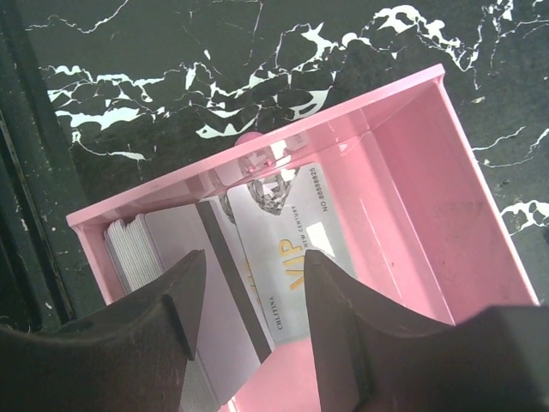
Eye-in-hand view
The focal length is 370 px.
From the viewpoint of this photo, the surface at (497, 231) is 14.6 centimeters away.
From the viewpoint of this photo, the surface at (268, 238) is 20.1 centimeters away.
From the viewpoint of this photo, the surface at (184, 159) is 20.6 centimeters away.
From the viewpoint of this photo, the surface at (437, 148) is 16.2 centimeters away.
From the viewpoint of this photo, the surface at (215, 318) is 16.5 centimeters away.
